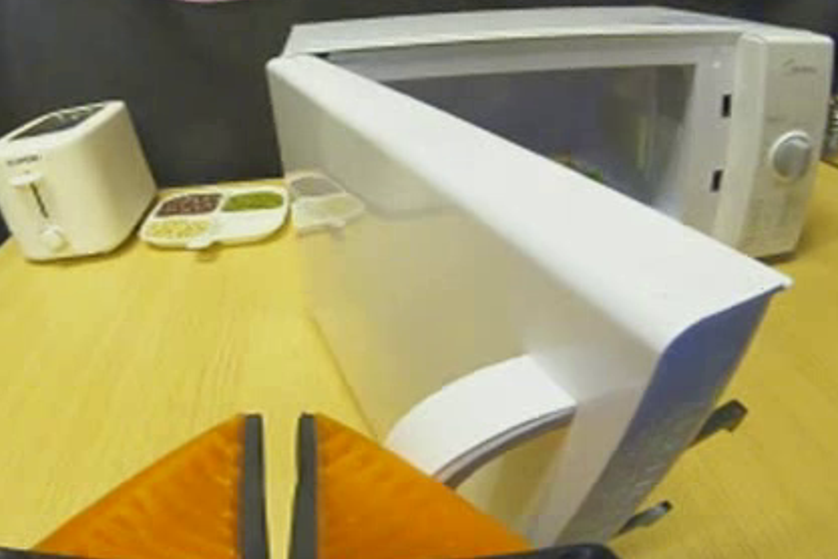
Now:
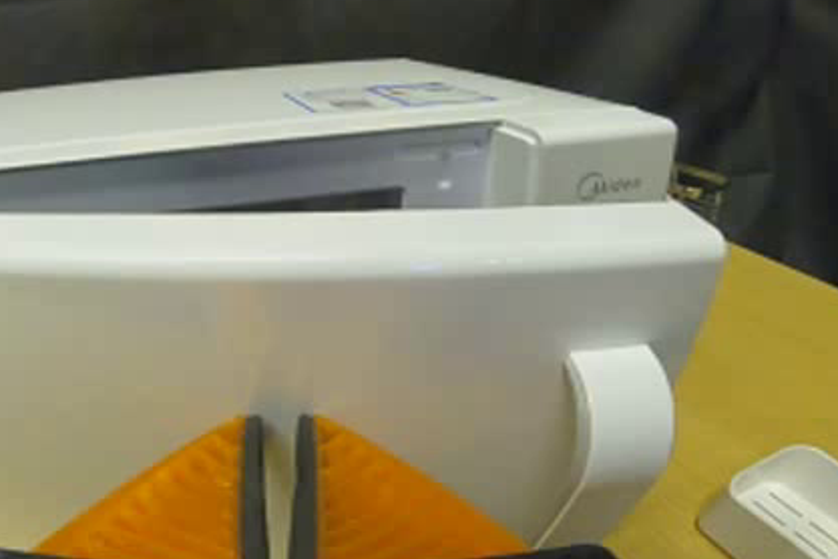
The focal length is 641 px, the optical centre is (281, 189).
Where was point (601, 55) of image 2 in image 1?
[791, 9]
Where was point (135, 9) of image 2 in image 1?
out of view
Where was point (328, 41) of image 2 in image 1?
out of view
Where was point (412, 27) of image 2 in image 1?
out of view
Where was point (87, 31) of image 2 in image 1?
out of view
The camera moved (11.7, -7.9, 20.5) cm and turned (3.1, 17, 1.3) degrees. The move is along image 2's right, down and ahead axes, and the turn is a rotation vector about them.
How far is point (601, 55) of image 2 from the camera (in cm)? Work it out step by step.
Same point in image 1: (791, 9)
Lens distortion: too large to triangulate
Depth by eye ≈ 63.8 cm
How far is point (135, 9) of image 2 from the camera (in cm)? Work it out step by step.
Same point in image 1: out of view, so can't triangulate
Depth by eye ≈ 53.8 cm
